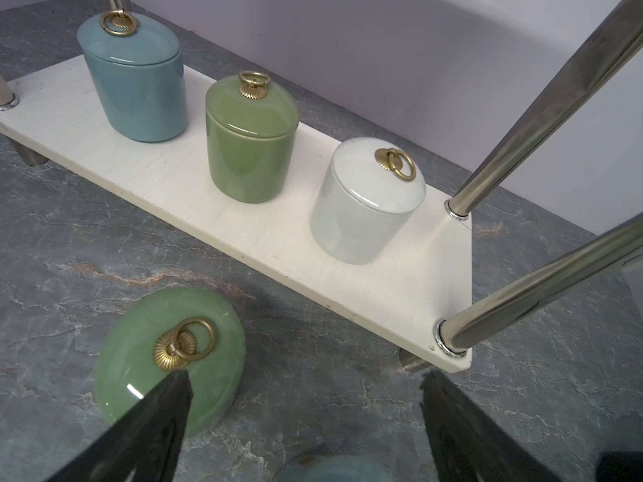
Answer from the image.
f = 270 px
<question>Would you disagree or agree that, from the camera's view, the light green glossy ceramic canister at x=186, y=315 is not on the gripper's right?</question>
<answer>Agree</answer>
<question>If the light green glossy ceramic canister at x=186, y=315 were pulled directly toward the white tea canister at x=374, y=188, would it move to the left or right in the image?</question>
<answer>Right</answer>
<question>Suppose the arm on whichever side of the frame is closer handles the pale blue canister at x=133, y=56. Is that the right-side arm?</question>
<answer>No</answer>
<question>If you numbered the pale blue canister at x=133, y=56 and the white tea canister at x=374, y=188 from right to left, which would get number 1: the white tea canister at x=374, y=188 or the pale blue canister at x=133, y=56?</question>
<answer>The white tea canister</answer>
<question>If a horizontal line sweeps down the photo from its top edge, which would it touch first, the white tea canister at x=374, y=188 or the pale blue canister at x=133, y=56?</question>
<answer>The pale blue canister</answer>
